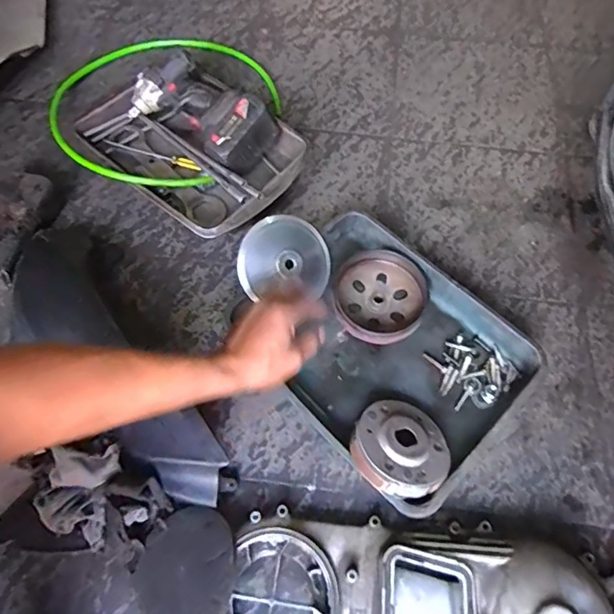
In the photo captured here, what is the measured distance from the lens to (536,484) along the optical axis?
23.43 inches

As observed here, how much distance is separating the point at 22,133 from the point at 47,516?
0.670 metres

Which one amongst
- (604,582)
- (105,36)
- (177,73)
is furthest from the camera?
(105,36)

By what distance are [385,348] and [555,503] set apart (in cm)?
27.6

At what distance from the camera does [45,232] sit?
710 mm

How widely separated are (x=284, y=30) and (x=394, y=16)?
242mm

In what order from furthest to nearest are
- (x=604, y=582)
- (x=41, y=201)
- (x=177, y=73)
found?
1. (x=177, y=73)
2. (x=41, y=201)
3. (x=604, y=582)

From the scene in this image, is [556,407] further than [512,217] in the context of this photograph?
No

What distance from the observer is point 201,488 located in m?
0.552

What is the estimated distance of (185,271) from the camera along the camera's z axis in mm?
737

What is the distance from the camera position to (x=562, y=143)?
32.98 inches

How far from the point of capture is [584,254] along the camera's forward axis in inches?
28.85

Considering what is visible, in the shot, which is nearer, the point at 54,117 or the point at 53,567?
the point at 53,567

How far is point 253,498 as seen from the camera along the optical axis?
23.20 inches

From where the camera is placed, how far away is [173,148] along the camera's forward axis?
0.858 meters

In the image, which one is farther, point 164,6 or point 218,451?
point 164,6

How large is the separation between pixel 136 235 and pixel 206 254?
0.390 ft

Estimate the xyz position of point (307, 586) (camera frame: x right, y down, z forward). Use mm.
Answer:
(2, 313, 555)

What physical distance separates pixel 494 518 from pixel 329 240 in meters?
0.428

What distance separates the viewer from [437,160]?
32.65 inches

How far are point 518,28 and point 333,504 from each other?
98.6 centimetres

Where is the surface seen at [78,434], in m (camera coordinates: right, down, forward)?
(-0.194, 0.108, 0.423)

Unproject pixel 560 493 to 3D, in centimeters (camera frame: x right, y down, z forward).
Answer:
(31.0, 22.7, 59.0)
